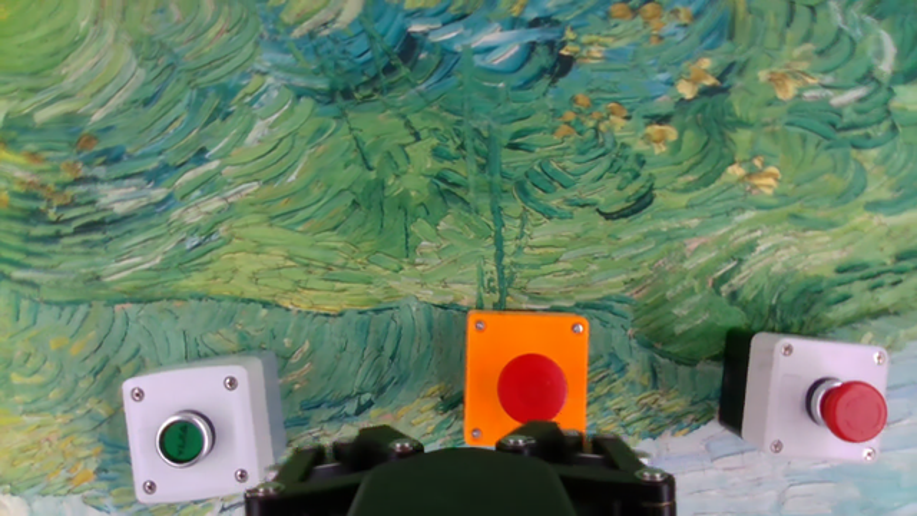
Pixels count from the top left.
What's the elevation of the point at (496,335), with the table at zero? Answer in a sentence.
The point at (496,335) is 6.3 cm above the table.
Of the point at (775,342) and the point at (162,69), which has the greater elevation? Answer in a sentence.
Of the point at (775,342) and the point at (162,69), the point at (775,342) is higher.
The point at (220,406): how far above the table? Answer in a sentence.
Relative to the table, the height of the point at (220,406) is 7.2 cm.
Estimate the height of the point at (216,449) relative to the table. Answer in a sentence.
The point at (216,449) is 7.2 cm above the table.
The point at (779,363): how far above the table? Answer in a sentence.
Relative to the table, the height of the point at (779,363) is 6.7 cm.
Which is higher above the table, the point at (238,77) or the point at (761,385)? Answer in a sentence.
The one that's higher is the point at (761,385).
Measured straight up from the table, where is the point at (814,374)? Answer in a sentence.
Relative to the table, the height of the point at (814,374) is 6.8 cm.
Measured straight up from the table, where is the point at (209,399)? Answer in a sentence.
Relative to the table, the height of the point at (209,399) is 7.2 cm.
